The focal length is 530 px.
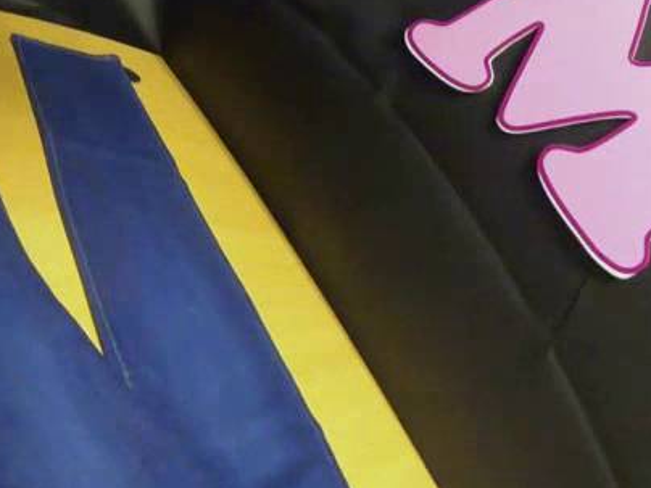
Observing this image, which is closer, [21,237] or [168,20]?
[21,237]

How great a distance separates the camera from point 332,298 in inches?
25.17

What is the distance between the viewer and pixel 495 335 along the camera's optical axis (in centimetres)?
51.0

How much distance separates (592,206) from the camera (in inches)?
17.21

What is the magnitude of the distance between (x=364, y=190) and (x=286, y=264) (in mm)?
145

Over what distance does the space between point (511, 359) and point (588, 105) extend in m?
0.30

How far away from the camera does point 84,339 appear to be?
1.036 ft

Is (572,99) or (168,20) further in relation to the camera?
(168,20)

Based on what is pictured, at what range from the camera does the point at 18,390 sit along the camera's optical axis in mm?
244

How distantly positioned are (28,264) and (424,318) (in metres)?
0.41

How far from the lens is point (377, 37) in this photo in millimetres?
562

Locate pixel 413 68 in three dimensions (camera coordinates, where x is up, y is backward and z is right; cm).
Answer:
(22.6, -54.0, 9.9)

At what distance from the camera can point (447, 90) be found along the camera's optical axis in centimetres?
51.9

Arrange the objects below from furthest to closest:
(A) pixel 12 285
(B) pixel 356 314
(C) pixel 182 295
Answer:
(B) pixel 356 314 > (C) pixel 182 295 > (A) pixel 12 285

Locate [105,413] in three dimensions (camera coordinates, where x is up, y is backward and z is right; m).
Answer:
(-0.115, -0.283, -0.138)

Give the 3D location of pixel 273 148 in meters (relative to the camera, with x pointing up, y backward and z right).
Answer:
(0.145, -0.672, -0.066)

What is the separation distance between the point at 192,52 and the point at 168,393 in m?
0.61

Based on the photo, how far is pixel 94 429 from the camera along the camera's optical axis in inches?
10.51

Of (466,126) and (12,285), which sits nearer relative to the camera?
(12,285)

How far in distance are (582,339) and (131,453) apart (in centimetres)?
41.7

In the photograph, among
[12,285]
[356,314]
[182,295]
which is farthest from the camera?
[356,314]

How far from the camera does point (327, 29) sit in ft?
1.97

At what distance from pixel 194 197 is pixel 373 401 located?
0.34 meters
